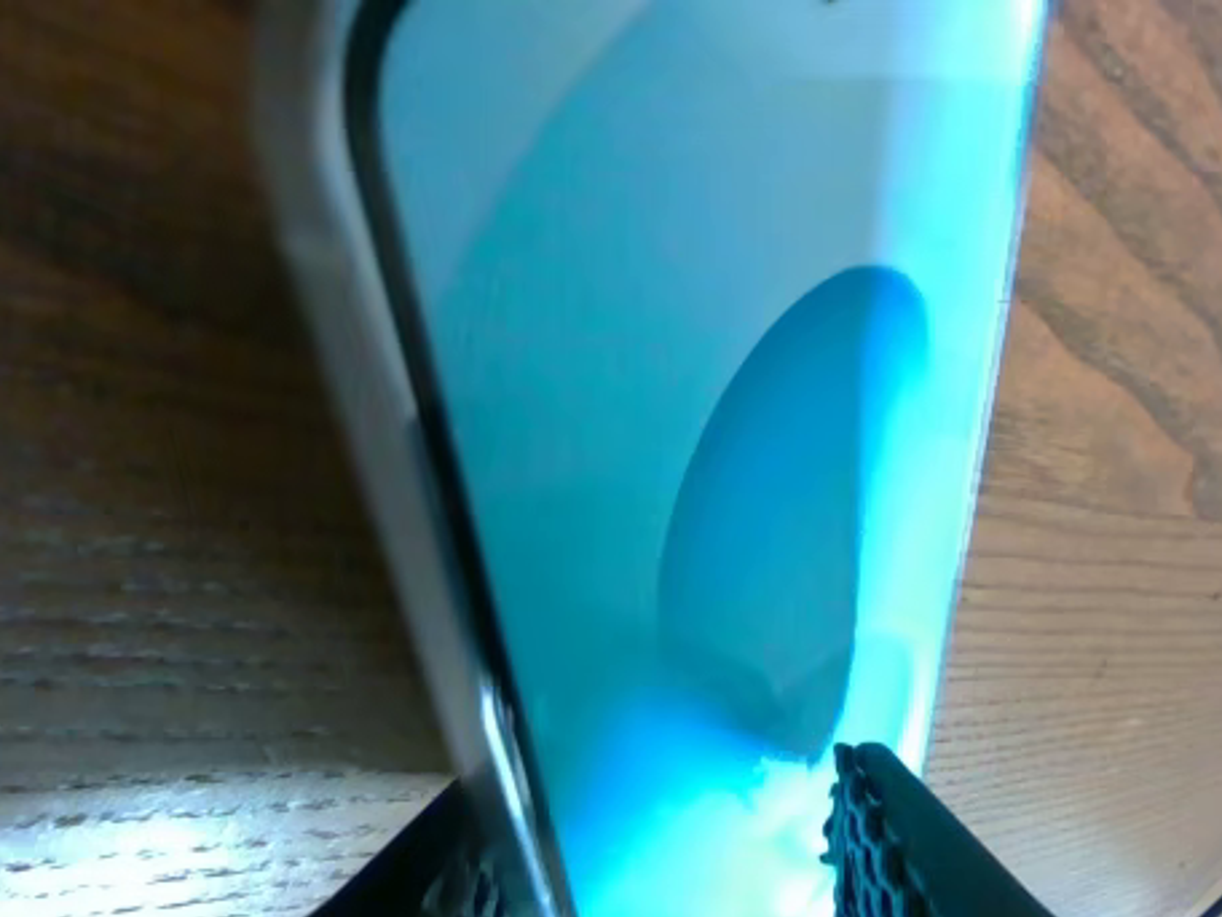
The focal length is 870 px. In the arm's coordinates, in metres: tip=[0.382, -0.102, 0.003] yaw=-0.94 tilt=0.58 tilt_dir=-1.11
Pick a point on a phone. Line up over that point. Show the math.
Phone: at (652, 210)
Spot straight below the gripper: (650, 757)
Offset right in the picture ≈ 0.003 m
Offset up in the picture ≈ 0.060 m
Picture right, in the arm's axes = (cos(yaw), sin(yaw)) = (cos(-0.94), sin(-0.94)) = (0.590, -0.808)
Picture up, in the arm's axes = (-sin(yaw), cos(yaw)) = (0.808, 0.590)
Move = offset right × picture right + offset up × picture up = 0.003 × (0.590, -0.808) + 0.060 × (0.808, 0.590) = (0.050, 0.033) m
Target = tip + move = (0.382, -0.102) + (0.050, 0.033) = (0.432, -0.069) m
Length of the move = √(0.050² + 0.033²) = 0.060 m
Already lined up (within 0.02 m)? 0.060 ≥ 0.02, so no
